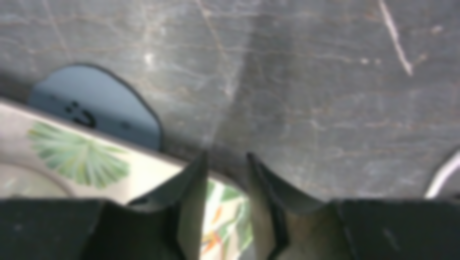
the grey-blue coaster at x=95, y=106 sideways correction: Left: 0.085m
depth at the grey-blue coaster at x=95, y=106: 0.151m
